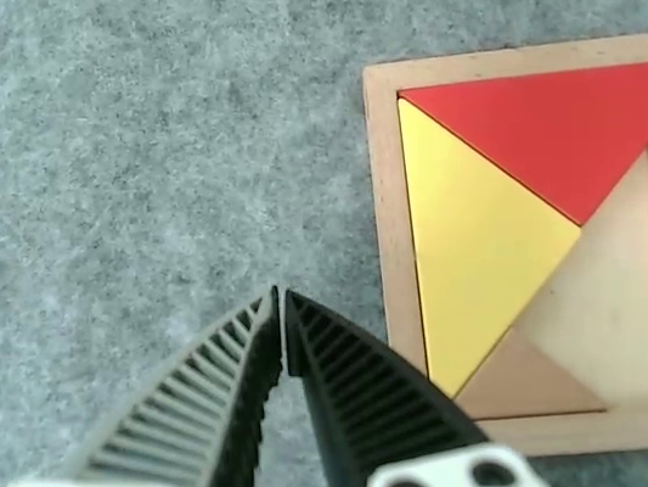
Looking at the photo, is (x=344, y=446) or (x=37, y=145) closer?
(x=344, y=446)

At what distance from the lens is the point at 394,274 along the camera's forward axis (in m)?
0.165

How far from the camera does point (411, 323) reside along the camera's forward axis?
0.162m

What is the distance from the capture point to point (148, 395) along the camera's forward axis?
94mm

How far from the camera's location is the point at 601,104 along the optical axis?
0.166 m

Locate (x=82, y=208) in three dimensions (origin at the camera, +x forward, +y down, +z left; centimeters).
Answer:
(18.8, -1.2, 8.2)

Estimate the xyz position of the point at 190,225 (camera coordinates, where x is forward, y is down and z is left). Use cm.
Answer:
(18.3, -0.6, 4.4)

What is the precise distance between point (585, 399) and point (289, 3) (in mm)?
160

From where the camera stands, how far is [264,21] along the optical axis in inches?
7.67

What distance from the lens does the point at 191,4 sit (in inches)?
7.84

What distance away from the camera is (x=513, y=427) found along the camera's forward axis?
153 millimetres

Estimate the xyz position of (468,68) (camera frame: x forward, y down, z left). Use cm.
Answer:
(17.4, -5.6, -4.6)

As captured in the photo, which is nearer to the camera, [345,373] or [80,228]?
[345,373]

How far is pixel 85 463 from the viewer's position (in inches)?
3.17

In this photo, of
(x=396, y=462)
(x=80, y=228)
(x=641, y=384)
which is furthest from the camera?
(x=80, y=228)

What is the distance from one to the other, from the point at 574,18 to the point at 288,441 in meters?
0.166

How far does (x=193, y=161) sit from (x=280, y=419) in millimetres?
89

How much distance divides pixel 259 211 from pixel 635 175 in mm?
119

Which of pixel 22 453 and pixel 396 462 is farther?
pixel 22 453

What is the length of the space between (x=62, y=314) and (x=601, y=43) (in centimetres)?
19.3

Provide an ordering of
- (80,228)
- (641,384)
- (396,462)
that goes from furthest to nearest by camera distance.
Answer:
(80,228) → (641,384) → (396,462)

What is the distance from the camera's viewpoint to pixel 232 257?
18.0 centimetres

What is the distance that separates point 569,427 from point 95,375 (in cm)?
14.3
